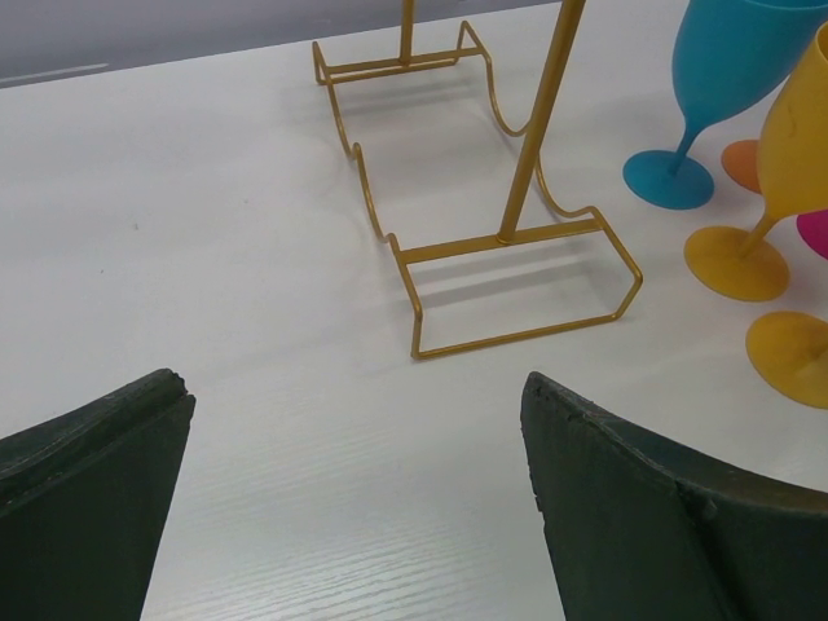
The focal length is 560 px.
1. Operator check: the blue cup left or right of TCP?
Right
2. Depth to the blue cup, please. (in inches)
~13.5 inches
